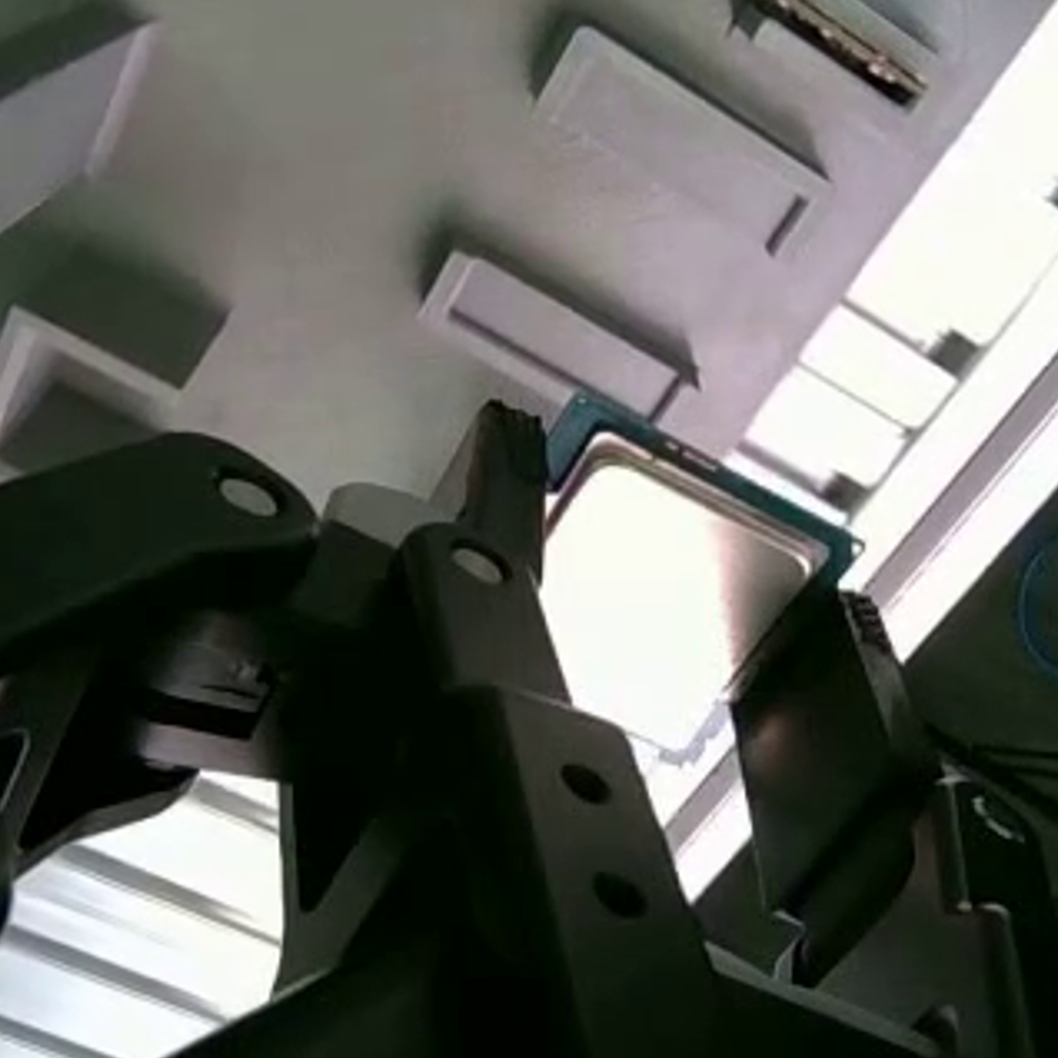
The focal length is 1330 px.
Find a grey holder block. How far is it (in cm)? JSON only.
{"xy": [500, 317], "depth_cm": 26.8}
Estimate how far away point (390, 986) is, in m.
0.078
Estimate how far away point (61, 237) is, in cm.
26.7
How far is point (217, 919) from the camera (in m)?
0.386
